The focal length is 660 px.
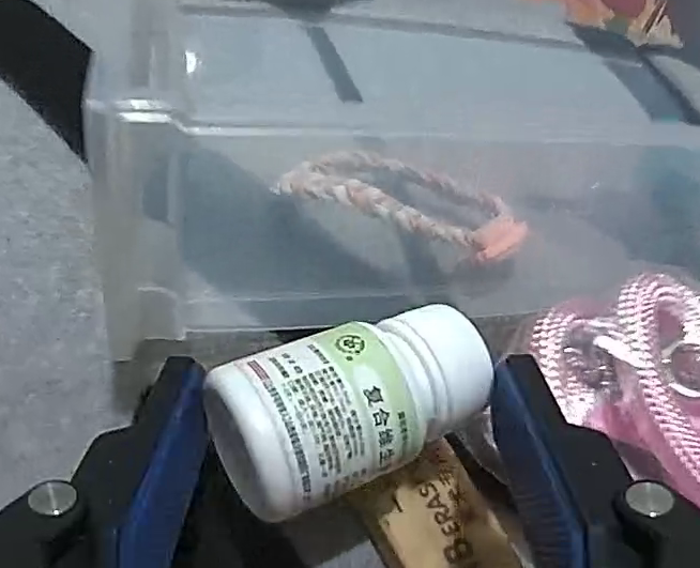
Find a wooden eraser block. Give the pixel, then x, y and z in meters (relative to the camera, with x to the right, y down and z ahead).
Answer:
(445, 538), at (0.020, 0.054, 0.131)

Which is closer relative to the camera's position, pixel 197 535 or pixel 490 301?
pixel 197 535

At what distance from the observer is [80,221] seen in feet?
0.55

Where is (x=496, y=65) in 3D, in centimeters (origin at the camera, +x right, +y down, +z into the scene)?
(6.2, -9.1, 26.0)

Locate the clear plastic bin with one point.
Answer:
[162, 116]

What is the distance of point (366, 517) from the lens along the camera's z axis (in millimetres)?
136

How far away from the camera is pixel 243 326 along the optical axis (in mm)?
157

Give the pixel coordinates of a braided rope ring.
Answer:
(402, 201)

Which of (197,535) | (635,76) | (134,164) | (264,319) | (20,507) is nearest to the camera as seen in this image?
(20,507)

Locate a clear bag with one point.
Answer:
(686, 404)

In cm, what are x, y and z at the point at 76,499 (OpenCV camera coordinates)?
(-3.5, 2.9, 7.7)

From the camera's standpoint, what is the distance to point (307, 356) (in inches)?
4.53

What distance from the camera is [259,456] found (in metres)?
0.10

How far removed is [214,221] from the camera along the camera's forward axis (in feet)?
0.38

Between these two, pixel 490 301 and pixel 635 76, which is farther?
pixel 635 76

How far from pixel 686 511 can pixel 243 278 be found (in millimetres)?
96

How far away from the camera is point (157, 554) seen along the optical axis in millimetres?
81

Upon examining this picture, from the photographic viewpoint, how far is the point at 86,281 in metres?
0.16

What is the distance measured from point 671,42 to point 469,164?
237 mm

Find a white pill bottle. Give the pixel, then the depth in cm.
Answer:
(349, 410), 11.1 cm

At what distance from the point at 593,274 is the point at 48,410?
142 millimetres

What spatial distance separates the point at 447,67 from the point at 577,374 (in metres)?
0.15
